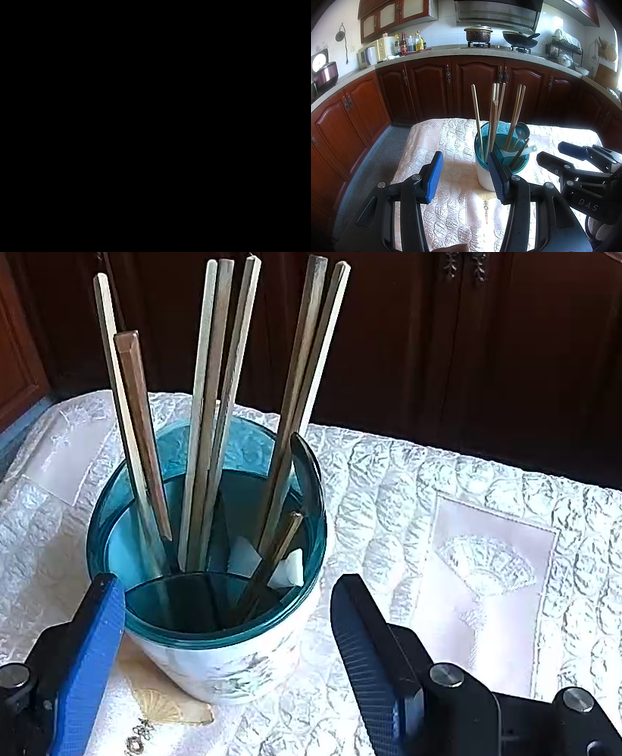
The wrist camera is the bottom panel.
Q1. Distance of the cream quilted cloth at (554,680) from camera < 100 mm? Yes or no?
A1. no

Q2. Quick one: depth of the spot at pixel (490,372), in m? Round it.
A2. around 0.87 m

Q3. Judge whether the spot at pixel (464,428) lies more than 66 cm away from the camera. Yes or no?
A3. yes

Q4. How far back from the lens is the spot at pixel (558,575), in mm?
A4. around 318 mm

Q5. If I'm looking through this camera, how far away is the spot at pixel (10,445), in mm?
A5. around 1225 mm

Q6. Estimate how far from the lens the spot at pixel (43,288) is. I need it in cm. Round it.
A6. around 103 cm

